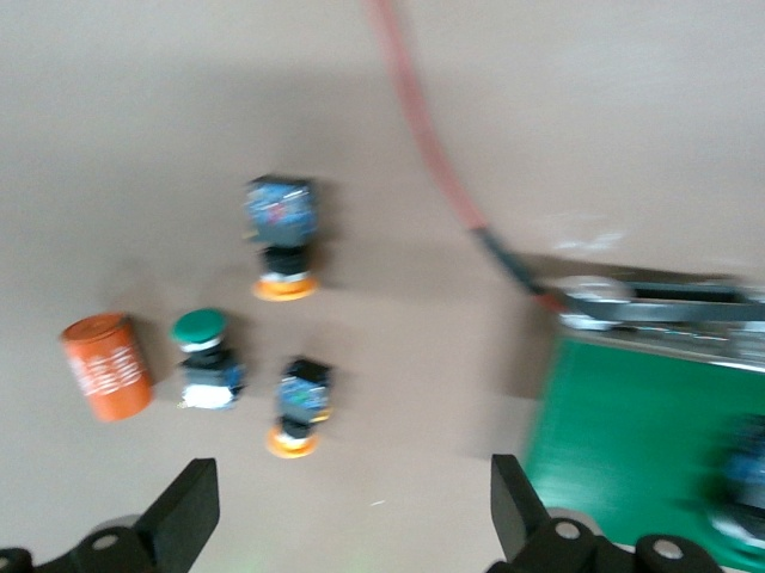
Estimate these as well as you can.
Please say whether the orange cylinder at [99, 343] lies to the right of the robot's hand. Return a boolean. False
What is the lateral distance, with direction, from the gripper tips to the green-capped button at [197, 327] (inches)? 5.2 inches to the left
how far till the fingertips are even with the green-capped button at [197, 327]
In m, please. 0.184 meters
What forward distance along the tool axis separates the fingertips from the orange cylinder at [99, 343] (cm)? 19.2 centimeters
